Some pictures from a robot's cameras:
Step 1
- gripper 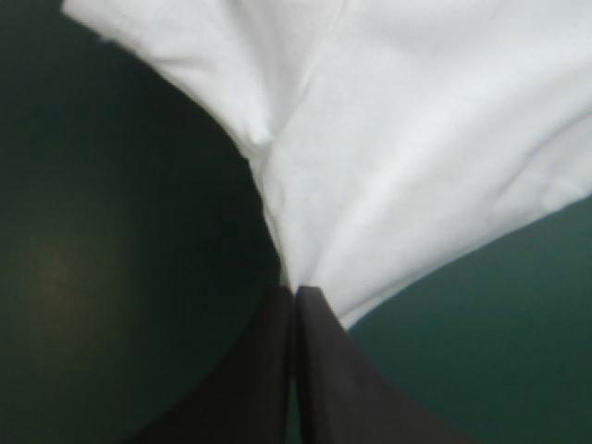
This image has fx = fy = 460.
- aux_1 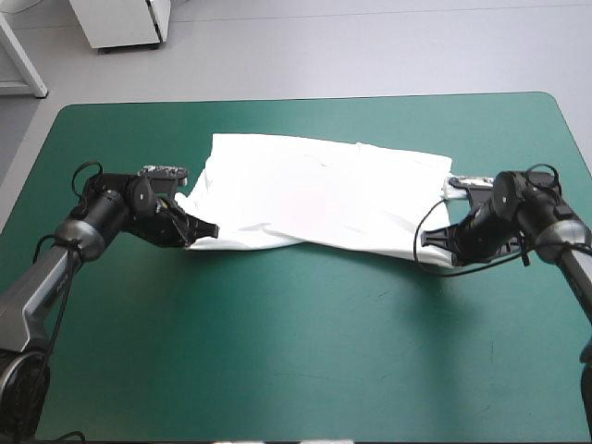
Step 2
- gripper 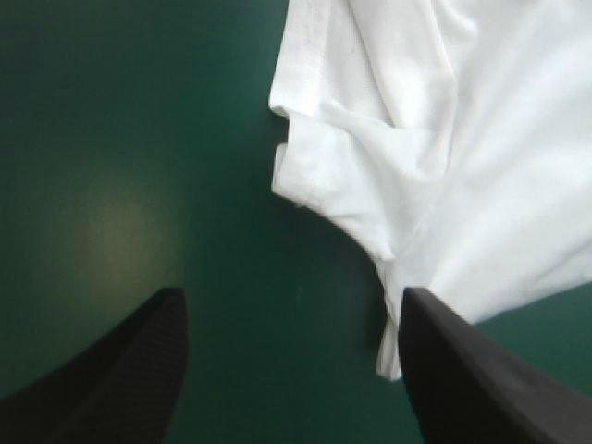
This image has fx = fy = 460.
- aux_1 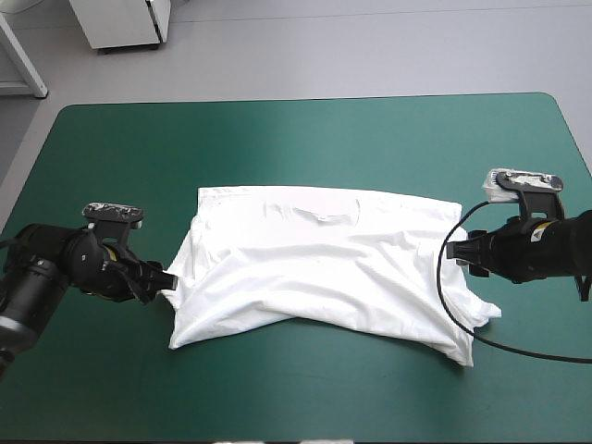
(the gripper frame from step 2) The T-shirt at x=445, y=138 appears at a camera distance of 23.3 cm.
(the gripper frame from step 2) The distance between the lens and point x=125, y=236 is 24.1 cm.
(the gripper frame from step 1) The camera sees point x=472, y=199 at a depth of 16.9 cm.
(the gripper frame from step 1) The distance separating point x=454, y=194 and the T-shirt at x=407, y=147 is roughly 2.6 cm.
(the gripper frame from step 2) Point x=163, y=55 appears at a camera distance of 23.7 cm.
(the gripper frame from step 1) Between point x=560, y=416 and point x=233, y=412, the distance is 19.1 cm.
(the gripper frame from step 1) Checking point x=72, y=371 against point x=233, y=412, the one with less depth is point x=233, y=412.
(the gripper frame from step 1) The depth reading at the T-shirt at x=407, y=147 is 16.1 cm.
